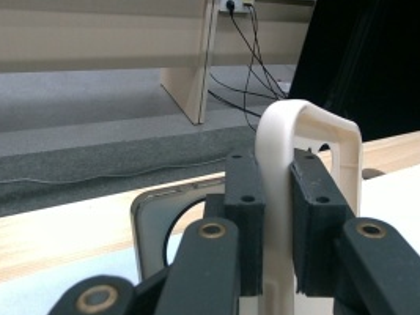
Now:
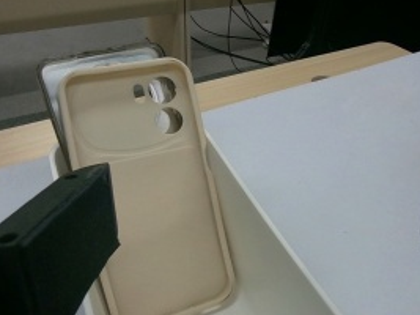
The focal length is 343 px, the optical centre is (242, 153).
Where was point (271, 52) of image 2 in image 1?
hidden
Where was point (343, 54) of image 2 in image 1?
[388, 143]
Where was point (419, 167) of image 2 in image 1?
out of view
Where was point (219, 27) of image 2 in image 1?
[234, 82]
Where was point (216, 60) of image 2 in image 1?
[229, 114]
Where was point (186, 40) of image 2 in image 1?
[203, 93]
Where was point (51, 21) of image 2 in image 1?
[73, 63]
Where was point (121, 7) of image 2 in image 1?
[145, 56]
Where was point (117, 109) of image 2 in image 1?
hidden
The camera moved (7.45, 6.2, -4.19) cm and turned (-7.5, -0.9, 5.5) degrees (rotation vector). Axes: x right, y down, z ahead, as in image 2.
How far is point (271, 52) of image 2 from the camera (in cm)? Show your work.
Match in image 1: hidden, so can't triangulate
Depth by eye ≈ 167.5 cm
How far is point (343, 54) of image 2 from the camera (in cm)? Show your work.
Match in image 1: (388, 143)
Lens distortion: small
With the camera's turn undone = (388, 143) rotated by (7.5, 0.9, -5.5) degrees = (393, 83)
Shift in x = 393 - 343 = 50 px
Pixels from centre = 393 - 242 = 151 px
Depth = (focal length * move right - pixels from centre * move ahead) / shift = (343 * 7.45 - 151 * (-4.19)) / 50 = (2555.35 - (-632.69)) / 50 = 3188.04 / 50 = 63.8 cm
